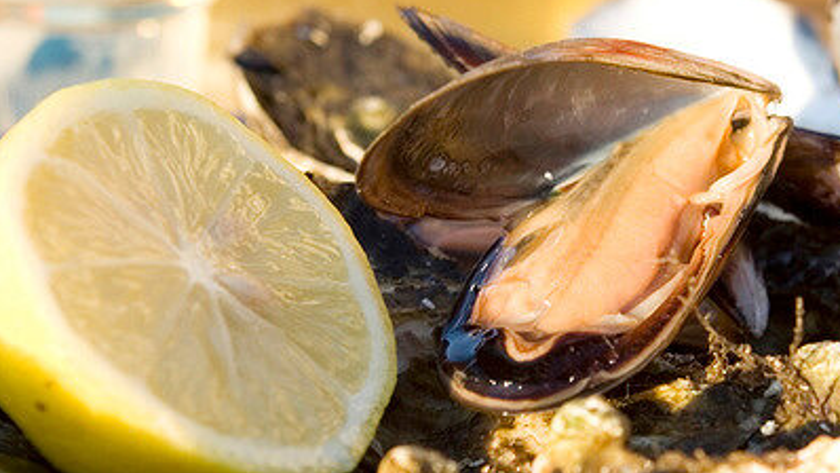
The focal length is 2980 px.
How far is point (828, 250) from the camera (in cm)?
43.8
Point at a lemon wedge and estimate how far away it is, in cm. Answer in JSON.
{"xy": [167, 303], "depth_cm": 39.4}
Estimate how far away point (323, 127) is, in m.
0.474
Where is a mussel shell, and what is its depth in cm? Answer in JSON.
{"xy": [530, 127], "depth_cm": 42.6}
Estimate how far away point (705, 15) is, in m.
0.494
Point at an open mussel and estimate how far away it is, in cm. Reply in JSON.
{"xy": [577, 207], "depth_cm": 41.0}
